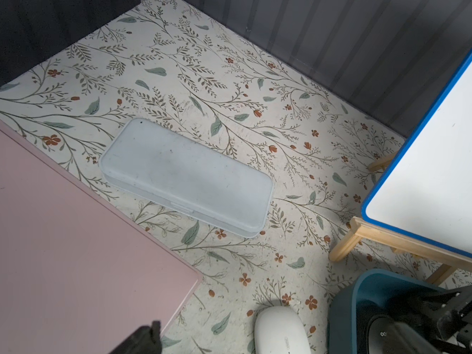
TCP-closest the white mouse located at (282, 346) or the easel located at (363, 230): the white mouse
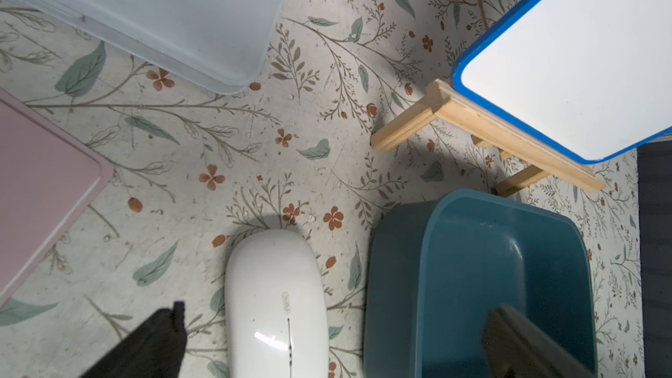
TCP-closest the wooden easel located at (442, 104) or the white mouse located at (275, 290): the white mouse
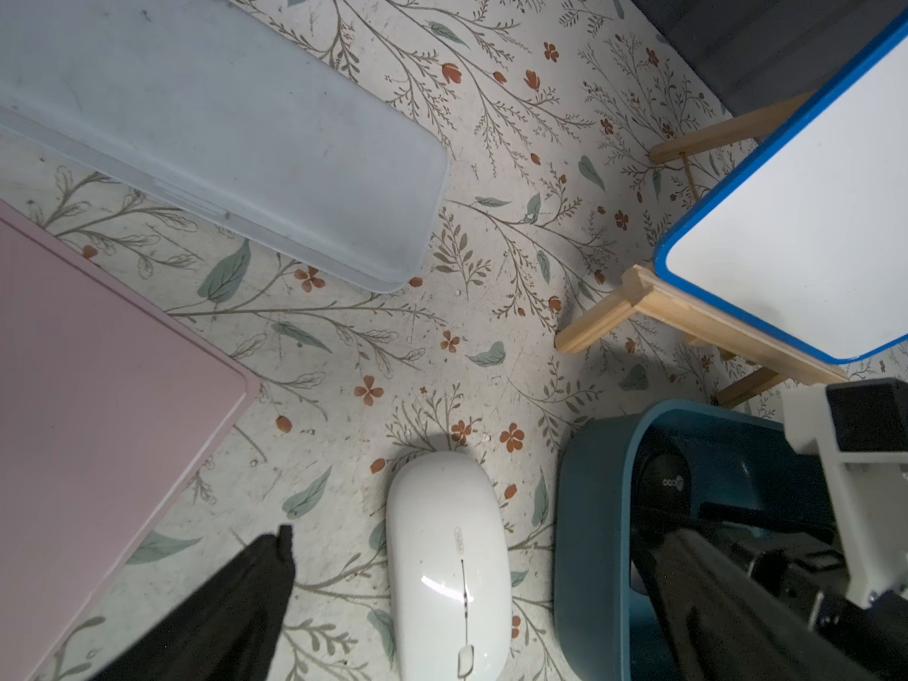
TCP-closest the wooden easel located at (644, 295) or the white mouse located at (446, 543): the white mouse
